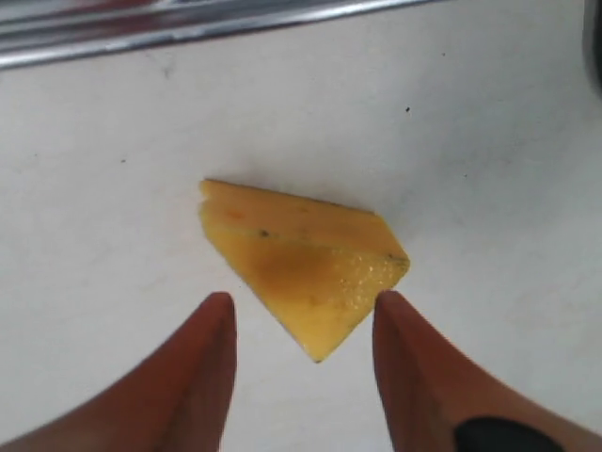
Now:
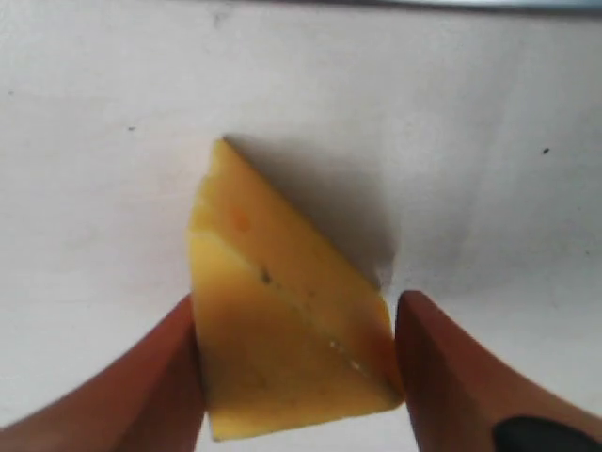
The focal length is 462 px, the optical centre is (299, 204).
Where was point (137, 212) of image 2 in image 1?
[139, 223]
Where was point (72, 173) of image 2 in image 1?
[88, 204]
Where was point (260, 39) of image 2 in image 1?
[195, 79]
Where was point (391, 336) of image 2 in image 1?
on the gripper
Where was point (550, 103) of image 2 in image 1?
[396, 76]
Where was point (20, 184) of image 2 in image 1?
[51, 222]
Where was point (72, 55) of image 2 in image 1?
[74, 119]
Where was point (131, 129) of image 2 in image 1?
[123, 162]
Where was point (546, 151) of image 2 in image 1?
[406, 108]
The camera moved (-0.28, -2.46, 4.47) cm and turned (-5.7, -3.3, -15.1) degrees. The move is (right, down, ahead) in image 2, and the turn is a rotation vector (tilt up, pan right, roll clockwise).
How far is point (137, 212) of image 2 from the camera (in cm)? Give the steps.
Match in image 1: (139, 223)
Lens distortion: small
Without the rotation = (139, 223) rotated by (5.7, 3.3, 15.1) degrees = (174, 139)
Parallax in y = 139 − 212 = -73 px
Pixels from centre = 139 − 204 = -65 px
Depth = (focal length × move down − pixels from centre × move ahead) / parallax = (462 × (-2.46) − (-65) × 4.47) / (-73) = (-1136.52 − (-290.55)) / (-73) = -845.97 / (-73) = 11.6 cm
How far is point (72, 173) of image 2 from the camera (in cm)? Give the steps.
Match in image 1: (88, 204)
Lens distortion: small
Without the rotation = (88, 204) rotated by (5.7, 3.3, 15.1) degrees = (130, 108)
Parallax in y = 108 − 173 = -65 px
Pixels from centre = 108 − 204 = -96 px
Depth = (focal length × move down − pixels from centre × move ahead) / parallax = (462 × (-2.46) − (-96) × 4.47) / (-65) = (-1136.52 − (-429.12)) / (-65) = -707.4 / (-65) = 10.9 cm
